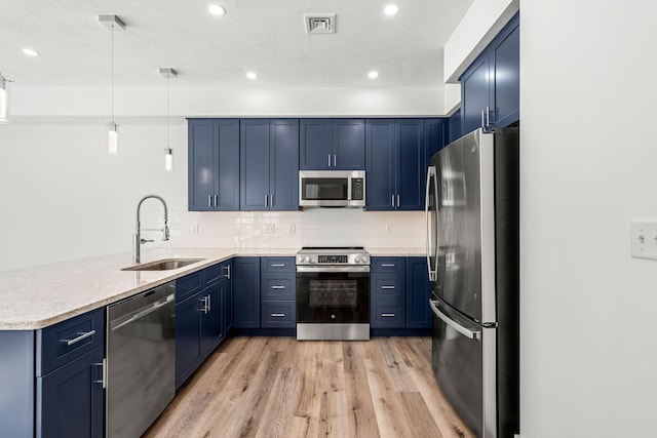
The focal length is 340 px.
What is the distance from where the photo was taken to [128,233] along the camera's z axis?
14.1 ft

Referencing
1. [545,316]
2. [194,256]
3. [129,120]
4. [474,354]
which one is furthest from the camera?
[129,120]

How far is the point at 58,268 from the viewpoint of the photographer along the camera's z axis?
242cm

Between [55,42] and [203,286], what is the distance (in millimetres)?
2429

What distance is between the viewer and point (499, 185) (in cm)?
183

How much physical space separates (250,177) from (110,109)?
1768 mm

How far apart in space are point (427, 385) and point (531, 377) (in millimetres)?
1106

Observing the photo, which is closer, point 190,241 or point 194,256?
point 194,256

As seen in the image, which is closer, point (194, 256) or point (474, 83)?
point (474, 83)

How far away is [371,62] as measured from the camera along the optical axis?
326 cm

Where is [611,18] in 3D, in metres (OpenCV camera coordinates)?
(0.99, -0.70, 1.18)

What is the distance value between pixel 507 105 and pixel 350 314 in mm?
2474

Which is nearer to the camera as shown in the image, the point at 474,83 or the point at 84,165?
the point at 474,83

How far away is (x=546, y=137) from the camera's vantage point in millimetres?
1552

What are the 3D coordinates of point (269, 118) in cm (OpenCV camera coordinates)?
(-69, -118, 396)

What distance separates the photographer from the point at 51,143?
4.25 m

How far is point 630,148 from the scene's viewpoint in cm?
110

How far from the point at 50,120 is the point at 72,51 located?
1444 mm

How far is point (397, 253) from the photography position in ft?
12.3

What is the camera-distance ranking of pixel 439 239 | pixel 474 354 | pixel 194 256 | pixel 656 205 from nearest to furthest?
pixel 656 205 → pixel 474 354 → pixel 439 239 → pixel 194 256

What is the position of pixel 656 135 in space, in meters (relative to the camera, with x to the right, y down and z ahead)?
(0.99, -0.25, 1.02)

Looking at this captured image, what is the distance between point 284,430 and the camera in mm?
2051

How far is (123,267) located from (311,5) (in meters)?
2.36
